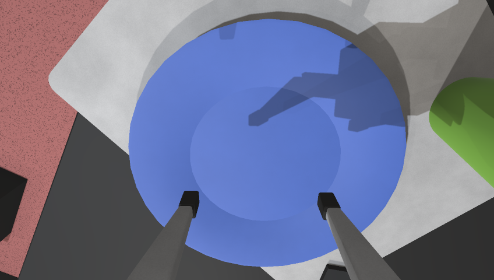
For alignment with the plate at pixel (267, 139), what lateral step should the arm take?
Answer:
right by 12 mm
For alignment with the spot at pixel (416, 273), what lateral step should the arm take?
Answer:
right by 205 mm
For alignment with the spot at pixel (314, 22), what lateral step should the arm take?
Answer:
right by 48 mm
For alignment with the spot at pixel (452, 146), what lateral step should the arm take?
Answer:
right by 165 mm
